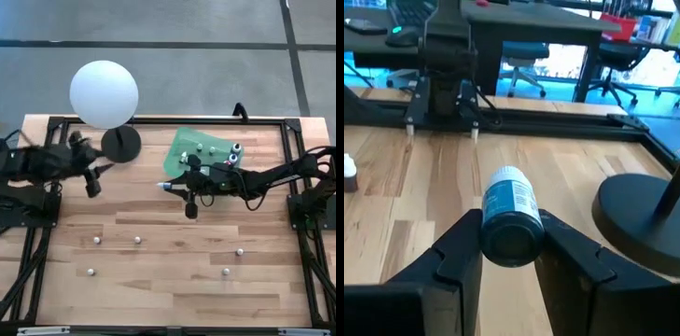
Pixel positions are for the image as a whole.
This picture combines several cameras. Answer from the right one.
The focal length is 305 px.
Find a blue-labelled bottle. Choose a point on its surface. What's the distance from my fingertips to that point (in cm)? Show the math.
Where the fingertips would meet: pixel (510, 220), depth: about 10.9 cm
Blue-labelled bottle: pixel (509, 219), depth: about 8.6 cm
Ahead = object depth - fingertip depth = 8.6 - 10.9 = -2.3 cm
Right of the fingertips: about -0.2 cm
Down from the fingertips: about -0.4 cm
Distance = sqrt(ahead^2 + right^2 + down^2) = sqrt((-2.3)^2 + (-0.2)^2 + (-0.4)^2) = 2.3 cm
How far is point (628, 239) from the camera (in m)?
0.314
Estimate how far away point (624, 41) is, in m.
2.038
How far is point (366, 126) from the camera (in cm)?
50.0
